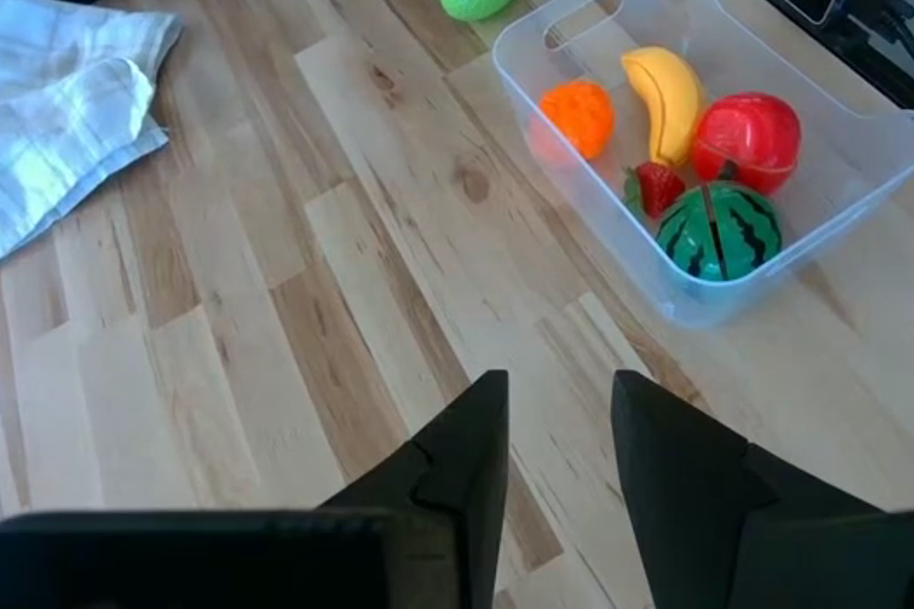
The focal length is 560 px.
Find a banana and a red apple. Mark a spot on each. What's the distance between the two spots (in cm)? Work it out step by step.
Banana: pixel (663, 78), depth ≈ 33.4 cm
Red apple: pixel (748, 130), depth ≈ 29.9 cm
Offset in the image plane ≈ 5.5 cm
Depth offset = 33.4 - 29.9 = 3.5 cm
Total distance = √(offset in the image plane² + depth offset²) = √(5.5² + 3.5²) = 6.5 cm
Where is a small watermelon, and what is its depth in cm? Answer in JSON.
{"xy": [717, 250], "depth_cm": 27.6}
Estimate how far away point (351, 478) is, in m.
0.307
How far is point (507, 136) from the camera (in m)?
0.384
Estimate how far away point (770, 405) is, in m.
0.291
